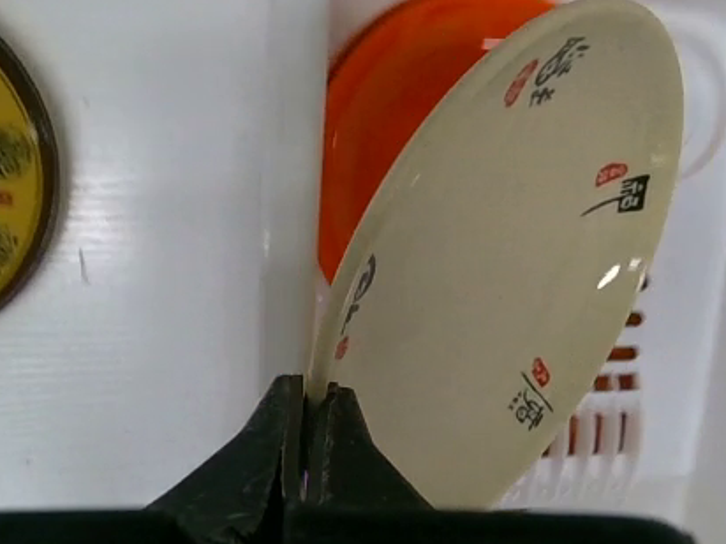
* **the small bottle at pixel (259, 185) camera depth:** not in view
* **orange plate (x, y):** (397, 85)
